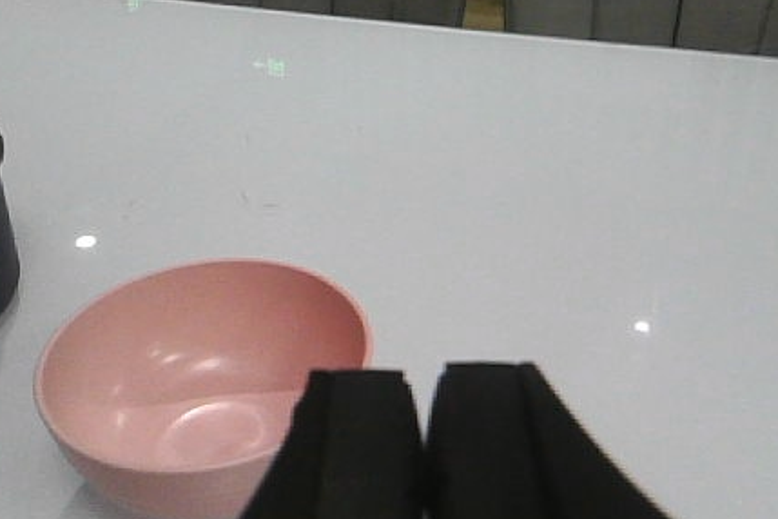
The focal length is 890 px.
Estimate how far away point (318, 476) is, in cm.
9.3
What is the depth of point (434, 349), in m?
0.458
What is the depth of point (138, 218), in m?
0.567
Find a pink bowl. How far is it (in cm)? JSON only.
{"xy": [167, 387], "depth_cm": 39.7}
